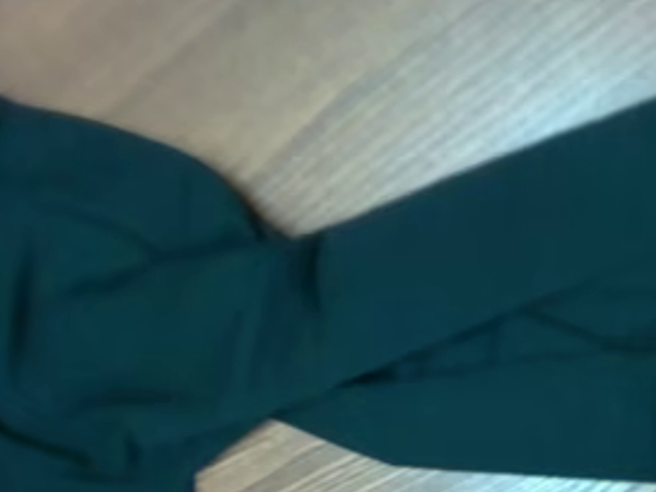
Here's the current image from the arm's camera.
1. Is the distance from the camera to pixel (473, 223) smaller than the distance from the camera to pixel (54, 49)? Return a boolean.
True
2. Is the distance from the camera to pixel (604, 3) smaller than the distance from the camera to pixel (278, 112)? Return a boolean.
True
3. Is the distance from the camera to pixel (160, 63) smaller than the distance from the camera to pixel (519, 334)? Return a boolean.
False
